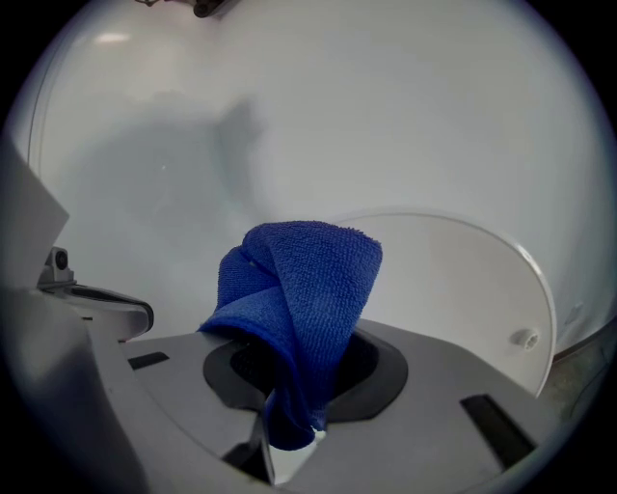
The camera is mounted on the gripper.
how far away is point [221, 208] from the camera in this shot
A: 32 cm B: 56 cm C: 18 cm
B
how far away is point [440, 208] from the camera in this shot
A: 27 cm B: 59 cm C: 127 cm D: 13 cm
A
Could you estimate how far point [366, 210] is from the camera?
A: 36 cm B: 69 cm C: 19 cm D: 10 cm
A
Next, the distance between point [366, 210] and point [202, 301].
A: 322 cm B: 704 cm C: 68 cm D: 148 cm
C
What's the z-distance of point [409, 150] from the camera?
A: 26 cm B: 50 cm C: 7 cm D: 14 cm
A
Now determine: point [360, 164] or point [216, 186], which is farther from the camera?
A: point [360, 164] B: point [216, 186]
B
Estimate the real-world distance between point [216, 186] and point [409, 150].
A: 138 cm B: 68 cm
B
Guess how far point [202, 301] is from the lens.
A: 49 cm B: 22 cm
A
